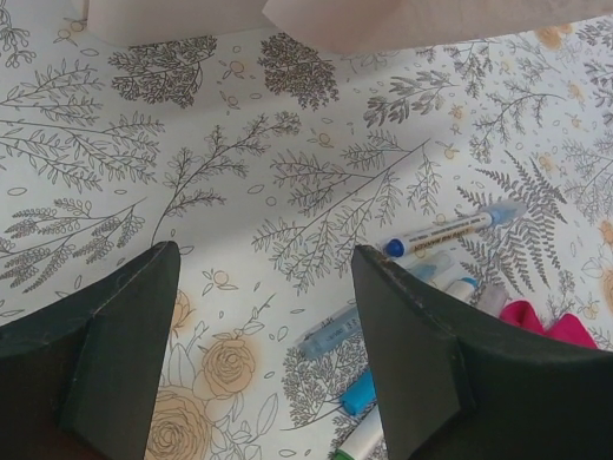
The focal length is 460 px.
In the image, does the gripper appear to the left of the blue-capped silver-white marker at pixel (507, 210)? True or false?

true

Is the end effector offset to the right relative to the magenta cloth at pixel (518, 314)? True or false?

false

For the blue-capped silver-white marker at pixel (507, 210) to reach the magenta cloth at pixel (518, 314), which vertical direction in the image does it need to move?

down

